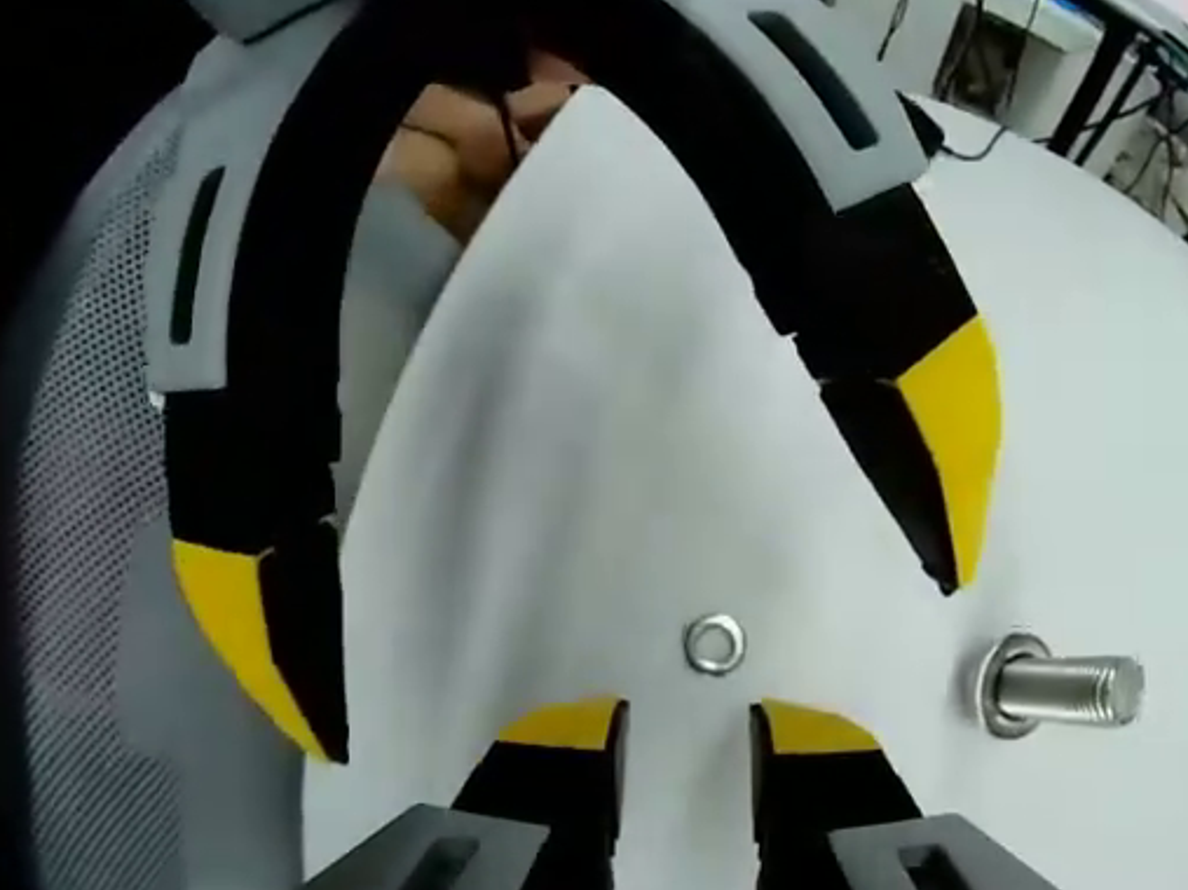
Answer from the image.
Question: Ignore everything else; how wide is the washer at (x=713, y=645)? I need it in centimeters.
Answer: Close to 1.9 centimeters.

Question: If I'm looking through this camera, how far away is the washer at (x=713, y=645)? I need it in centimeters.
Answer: The washer at (x=713, y=645) sits about 14.5 centimeters away.

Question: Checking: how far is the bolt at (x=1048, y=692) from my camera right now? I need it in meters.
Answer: Maybe 0.098 meters.

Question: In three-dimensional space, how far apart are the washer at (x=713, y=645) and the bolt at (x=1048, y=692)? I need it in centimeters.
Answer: ~10.3 centimeters

